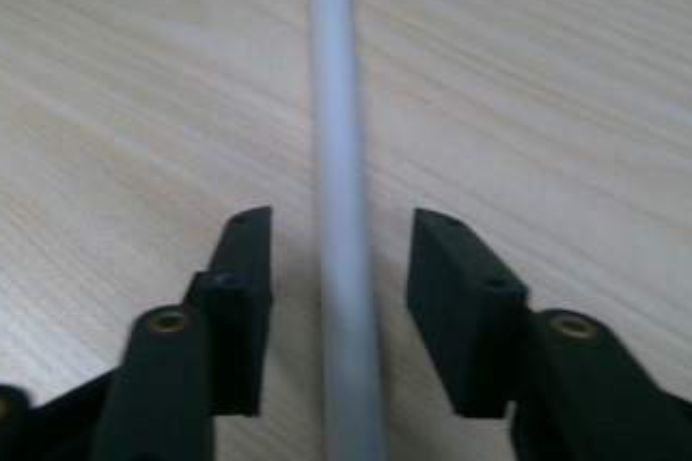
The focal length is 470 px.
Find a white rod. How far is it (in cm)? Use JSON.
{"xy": [350, 343], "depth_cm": 8.7}
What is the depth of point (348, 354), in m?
0.086
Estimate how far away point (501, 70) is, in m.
0.137
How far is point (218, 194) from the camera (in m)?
0.122
